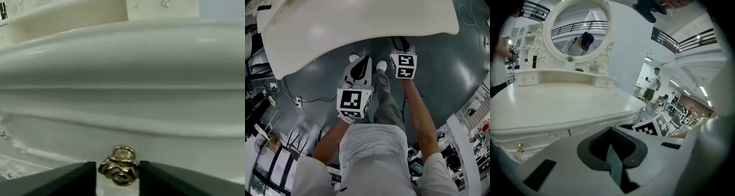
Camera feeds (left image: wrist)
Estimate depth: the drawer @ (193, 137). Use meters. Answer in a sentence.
The distance from the camera to the drawer @ (193, 137) is 0.095 meters.

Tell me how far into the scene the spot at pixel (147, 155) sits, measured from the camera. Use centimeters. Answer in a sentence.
Along the camera's viewing axis, the spot at pixel (147, 155) is 10.8 centimeters out.

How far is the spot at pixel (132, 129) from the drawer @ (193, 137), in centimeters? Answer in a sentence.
The drawer @ (193, 137) lies at a distance from the spot at pixel (132, 129) of about 4.4 centimeters.

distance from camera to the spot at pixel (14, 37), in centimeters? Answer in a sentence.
The spot at pixel (14, 37) is at a depth of 37.6 centimeters.

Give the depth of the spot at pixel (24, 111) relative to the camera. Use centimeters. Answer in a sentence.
From where the picture was taken, the spot at pixel (24, 111) is about 11.4 centimeters away.

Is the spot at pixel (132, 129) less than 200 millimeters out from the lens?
yes

